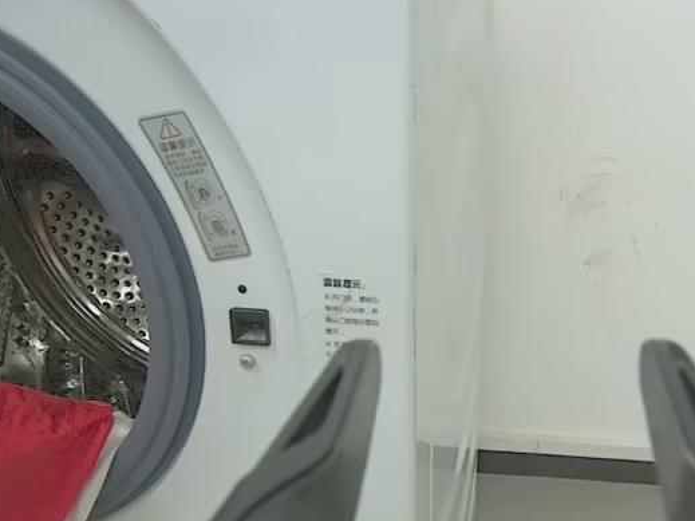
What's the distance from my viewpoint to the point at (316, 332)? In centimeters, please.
By my estimate, the point at (316, 332) is 37.6 cm from the camera.
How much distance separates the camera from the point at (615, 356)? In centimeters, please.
The distance from the camera to the point at (615, 356) is 94.0 cm.
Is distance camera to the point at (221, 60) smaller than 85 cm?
yes
